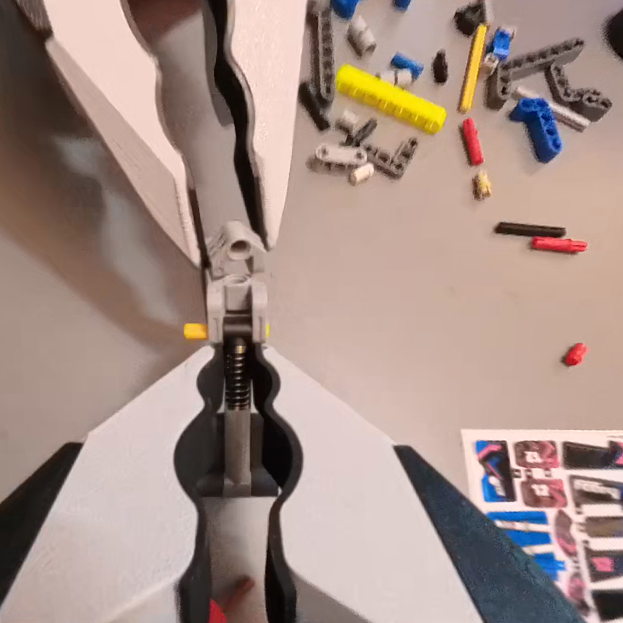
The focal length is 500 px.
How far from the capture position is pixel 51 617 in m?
0.054

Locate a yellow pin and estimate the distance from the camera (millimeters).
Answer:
[193, 330], 140 millimeters

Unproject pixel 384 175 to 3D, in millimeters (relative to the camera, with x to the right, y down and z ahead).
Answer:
(30, -58, 250)

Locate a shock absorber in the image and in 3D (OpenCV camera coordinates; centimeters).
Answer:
(239, 416), at (-2.0, 2.9, 12.9)

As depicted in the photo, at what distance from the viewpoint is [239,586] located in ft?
0.514

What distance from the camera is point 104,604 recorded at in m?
0.057

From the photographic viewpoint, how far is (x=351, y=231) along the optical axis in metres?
0.233

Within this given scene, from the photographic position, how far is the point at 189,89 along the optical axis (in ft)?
0.803

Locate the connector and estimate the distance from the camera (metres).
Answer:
(239, 249), 0.145 metres

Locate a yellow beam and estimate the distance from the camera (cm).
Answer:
(390,108), 26.3 cm

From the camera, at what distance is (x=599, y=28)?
1.070 feet

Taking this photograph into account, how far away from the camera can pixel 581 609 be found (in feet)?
0.599

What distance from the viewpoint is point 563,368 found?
0.227m
